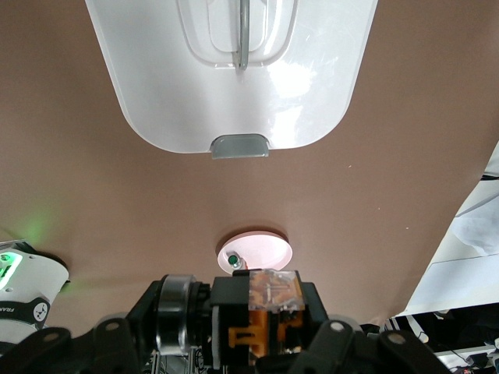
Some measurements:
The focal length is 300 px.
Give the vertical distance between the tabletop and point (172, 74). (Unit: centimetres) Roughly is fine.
15 cm
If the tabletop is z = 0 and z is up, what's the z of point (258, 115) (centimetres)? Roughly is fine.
15 cm
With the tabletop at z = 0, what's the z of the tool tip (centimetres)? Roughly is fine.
35 cm
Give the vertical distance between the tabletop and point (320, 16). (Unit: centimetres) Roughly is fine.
15 cm
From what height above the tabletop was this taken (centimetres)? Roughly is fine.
43 cm
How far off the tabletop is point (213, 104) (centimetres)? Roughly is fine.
15 cm
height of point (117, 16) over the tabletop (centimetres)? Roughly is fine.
15 cm
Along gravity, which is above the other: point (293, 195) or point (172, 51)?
point (172, 51)
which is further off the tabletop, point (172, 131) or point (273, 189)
point (172, 131)
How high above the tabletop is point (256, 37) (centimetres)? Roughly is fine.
15 cm
